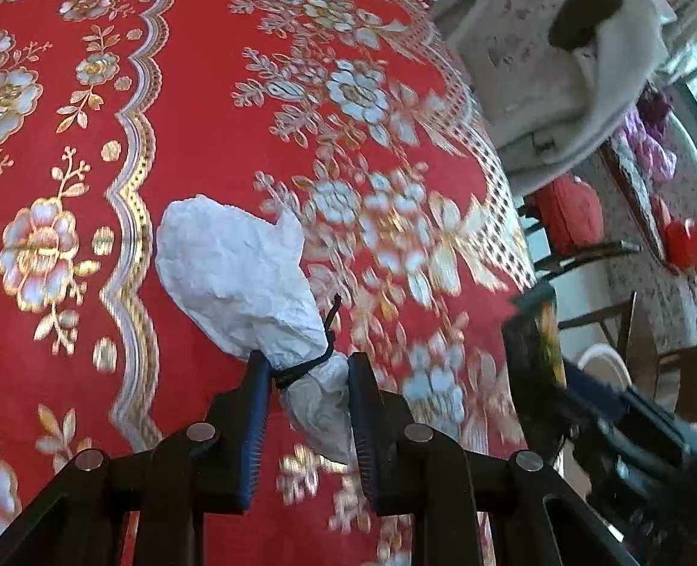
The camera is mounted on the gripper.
**Question:** I need to know if the crumpled white tissue wad @ (248,267) is closer than 70 millimetres to the camera.
**Answer:** No.

**Question:** Range to the red tablecloth @ (205,61)?
**Answer:** 185 millimetres, roughly.

**Question:** Camera distance of the surface at (249,527)?
**Answer:** About 130 millimetres from the camera.

**Question:** How far is it from the red tablecloth @ (205,61) over to the crumpled white tissue wad @ (248,267)?
**Answer:** The distance is about 166 millimetres.

**Question:** How far does the surface at (37,109) lie from the point of view of this shot?
**Answer:** The camera is 131 millimetres from the surface at (37,109).

**Question:** So how far away from us is the surface at (385,492) in this picture?
**Answer:** Estimated at 64 millimetres.

**Question:** Which object lies further away from the lens, the surface at (288,105) or the surface at (24,289)?
**Answer:** The surface at (288,105) is deeper.

